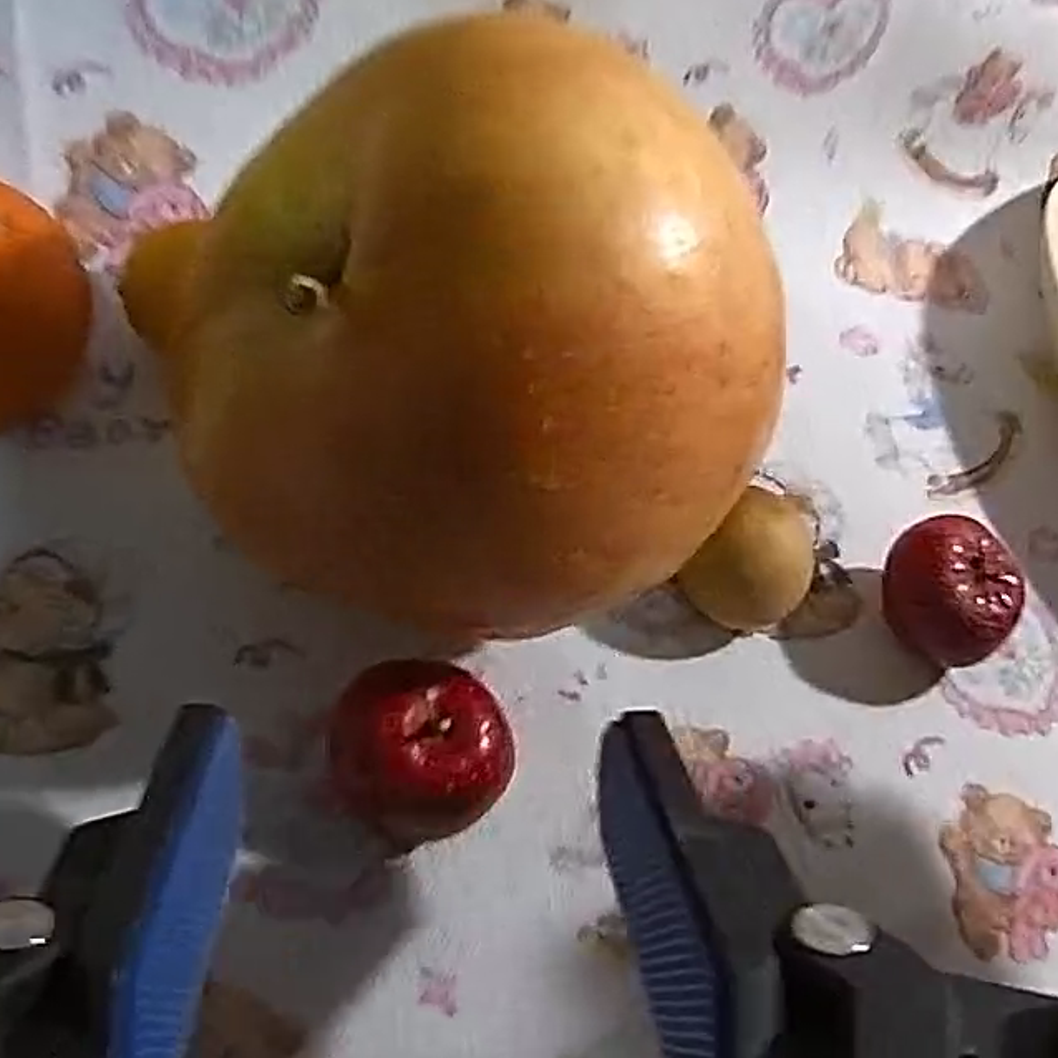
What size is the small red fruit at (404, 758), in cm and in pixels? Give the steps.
Physical span ≈ 2.6 cm
Opposite edges: (345, 808), (489, 688)
Span in pixels = √((489 - 345)² + (808 - 688)²) = 187 px
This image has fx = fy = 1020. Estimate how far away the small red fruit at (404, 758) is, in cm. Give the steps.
Depth = focal length × physical span / span in pixels = 1020 × 2.6 / 187 = 14.2 cm
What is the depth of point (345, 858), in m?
0.141
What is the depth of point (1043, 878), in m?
0.143
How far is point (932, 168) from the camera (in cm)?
24.1
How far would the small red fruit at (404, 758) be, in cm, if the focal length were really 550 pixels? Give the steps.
Depth = focal length × physical span / span in pixels = 550 × 2.6 / 187 = 7.6 cm
